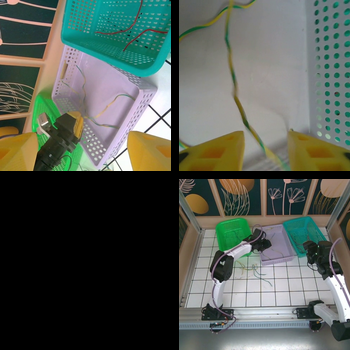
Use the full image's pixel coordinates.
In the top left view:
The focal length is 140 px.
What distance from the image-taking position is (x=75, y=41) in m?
0.43

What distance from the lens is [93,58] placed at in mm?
493

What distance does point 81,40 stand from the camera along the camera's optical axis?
1.479 feet

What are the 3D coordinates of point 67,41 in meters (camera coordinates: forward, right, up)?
(0.430, -0.055, 0.134)

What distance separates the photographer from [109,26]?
43.3 centimetres

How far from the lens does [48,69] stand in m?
0.64

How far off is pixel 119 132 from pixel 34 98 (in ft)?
1.77

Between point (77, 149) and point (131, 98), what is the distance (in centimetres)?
26.5

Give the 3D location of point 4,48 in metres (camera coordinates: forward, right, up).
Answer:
(0.481, -0.287, 0.131)

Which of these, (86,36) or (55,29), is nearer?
(86,36)

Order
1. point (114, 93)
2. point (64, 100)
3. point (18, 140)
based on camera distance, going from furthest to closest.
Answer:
point (64, 100) → point (114, 93) → point (18, 140)

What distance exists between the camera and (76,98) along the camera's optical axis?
0.58 m

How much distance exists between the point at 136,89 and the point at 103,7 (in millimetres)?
283

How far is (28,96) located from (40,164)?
434 millimetres

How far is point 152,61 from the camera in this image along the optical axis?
0.28 meters

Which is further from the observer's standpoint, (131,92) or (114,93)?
(114,93)

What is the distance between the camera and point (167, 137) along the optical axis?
0.31 metres

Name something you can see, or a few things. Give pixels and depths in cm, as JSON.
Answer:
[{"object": "teal basket", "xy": [114, 49], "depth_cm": 35.8}]
